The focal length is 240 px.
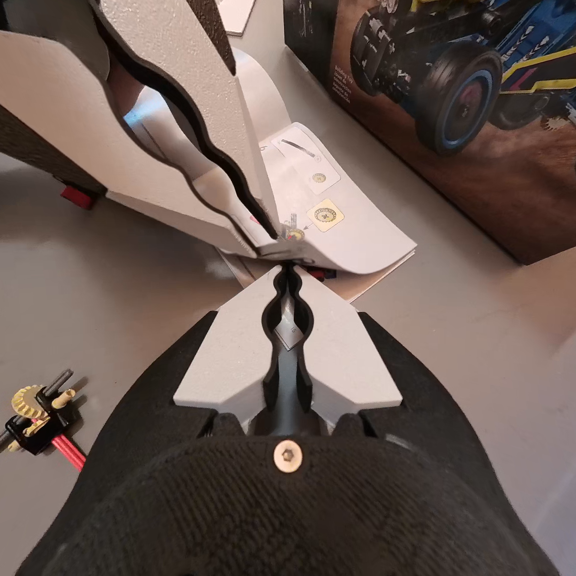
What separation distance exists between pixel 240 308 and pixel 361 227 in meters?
0.108

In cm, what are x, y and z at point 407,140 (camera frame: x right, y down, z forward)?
(8.0, -9.9, 16.2)

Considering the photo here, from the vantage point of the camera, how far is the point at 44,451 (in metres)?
0.128

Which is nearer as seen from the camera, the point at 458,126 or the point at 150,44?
the point at 150,44

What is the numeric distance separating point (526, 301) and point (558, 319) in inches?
0.78

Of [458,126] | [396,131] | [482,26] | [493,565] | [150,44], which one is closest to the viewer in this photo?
[493,565]

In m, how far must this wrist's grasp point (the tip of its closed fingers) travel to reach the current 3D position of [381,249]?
0.063

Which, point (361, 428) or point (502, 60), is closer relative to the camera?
point (361, 428)

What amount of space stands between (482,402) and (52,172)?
0.704 feet

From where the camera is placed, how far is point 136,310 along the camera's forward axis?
149 millimetres

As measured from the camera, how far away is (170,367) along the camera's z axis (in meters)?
0.072

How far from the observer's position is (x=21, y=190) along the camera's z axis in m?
0.173

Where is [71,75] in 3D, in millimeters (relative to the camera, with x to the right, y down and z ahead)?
(-63, -62, 71)

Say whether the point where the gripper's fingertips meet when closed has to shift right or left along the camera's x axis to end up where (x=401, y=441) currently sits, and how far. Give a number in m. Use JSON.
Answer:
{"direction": "right", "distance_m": 0.026}

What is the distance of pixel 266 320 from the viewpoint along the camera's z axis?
0.097 m

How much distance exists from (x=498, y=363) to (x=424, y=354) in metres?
0.041

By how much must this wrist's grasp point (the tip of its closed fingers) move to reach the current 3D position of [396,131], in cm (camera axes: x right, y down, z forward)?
(7.4, -9.2, 1.2)

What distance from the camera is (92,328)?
14.6cm

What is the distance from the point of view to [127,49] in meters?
0.075

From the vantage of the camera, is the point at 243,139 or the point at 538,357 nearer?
the point at 243,139

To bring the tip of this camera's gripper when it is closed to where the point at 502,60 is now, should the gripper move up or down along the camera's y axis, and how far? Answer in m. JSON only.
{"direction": "up", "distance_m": 0.083}

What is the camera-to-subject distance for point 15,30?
0.071 meters

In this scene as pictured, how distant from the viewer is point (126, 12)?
72 millimetres

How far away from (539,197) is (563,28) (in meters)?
0.066

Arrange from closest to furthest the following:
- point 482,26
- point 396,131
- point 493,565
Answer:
1. point 493,565
2. point 482,26
3. point 396,131

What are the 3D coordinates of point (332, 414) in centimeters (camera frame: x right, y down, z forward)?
(1.3, 3.7, 7.0)

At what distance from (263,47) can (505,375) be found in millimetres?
308
